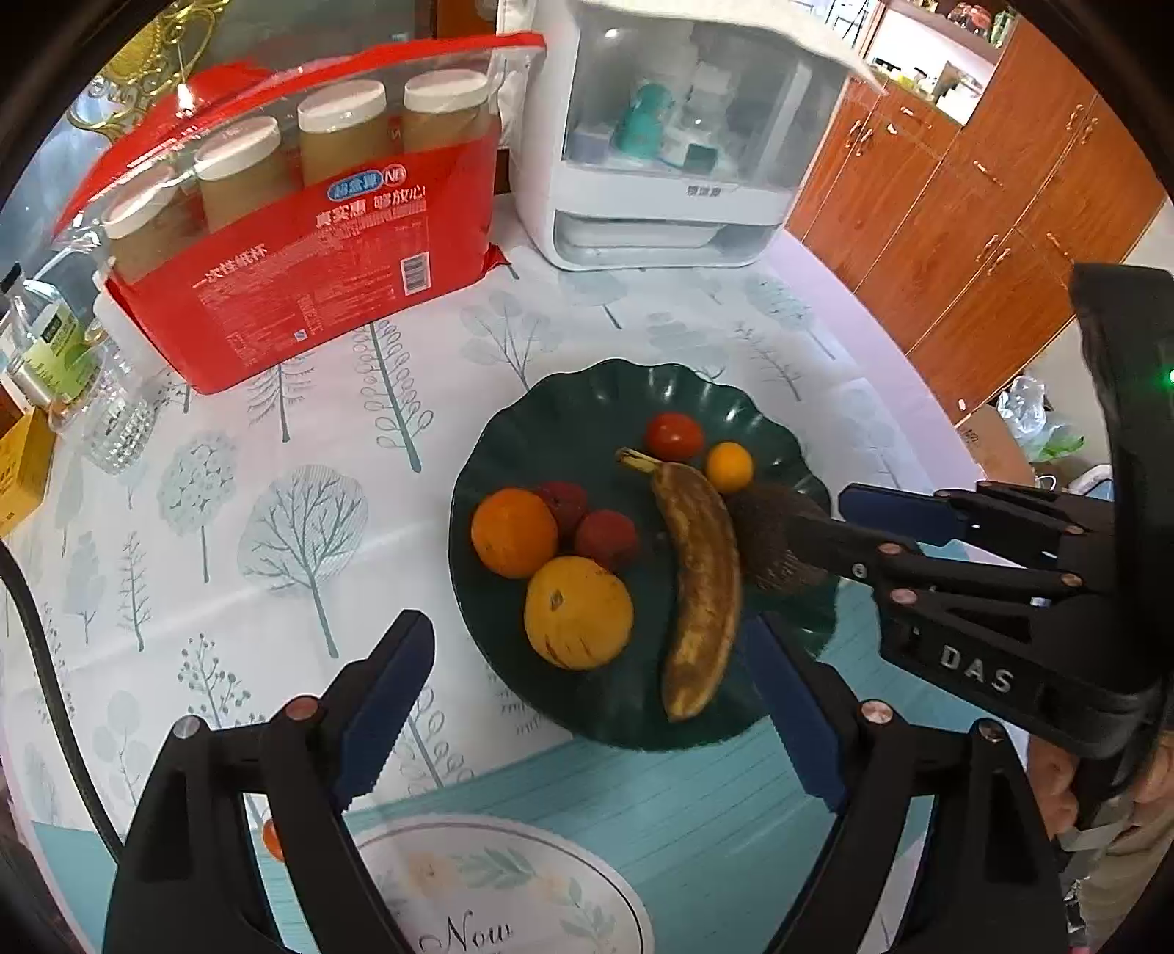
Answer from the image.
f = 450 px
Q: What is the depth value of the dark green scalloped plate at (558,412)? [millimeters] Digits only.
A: 280
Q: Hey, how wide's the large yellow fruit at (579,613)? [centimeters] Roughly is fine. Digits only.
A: 5
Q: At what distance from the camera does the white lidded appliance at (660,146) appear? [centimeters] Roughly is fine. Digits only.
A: 27
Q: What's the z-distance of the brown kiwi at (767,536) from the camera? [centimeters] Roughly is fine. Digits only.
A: 23
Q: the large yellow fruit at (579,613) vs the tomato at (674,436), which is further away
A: tomato
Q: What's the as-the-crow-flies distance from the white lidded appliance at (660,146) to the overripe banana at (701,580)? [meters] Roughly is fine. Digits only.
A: 0.33
